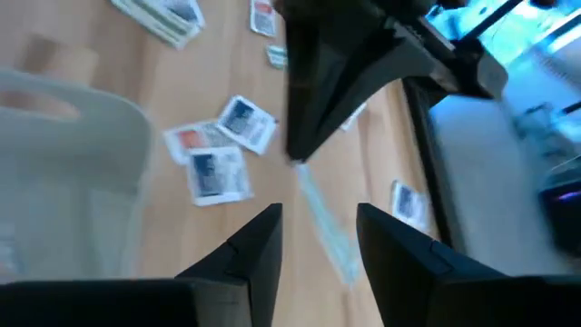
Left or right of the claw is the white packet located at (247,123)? left
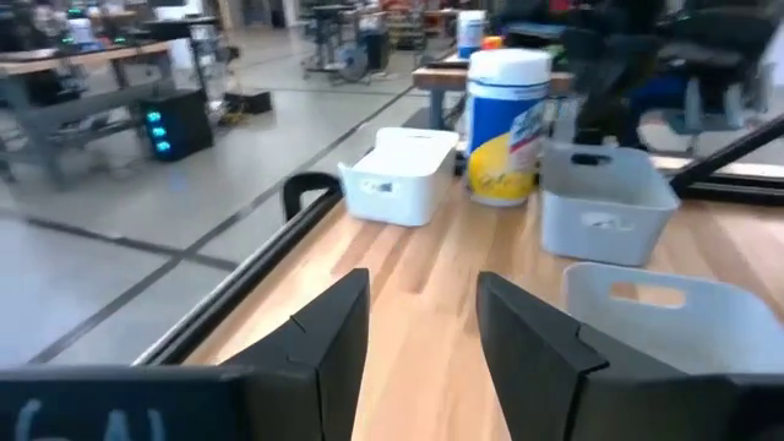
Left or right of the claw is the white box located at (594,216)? right
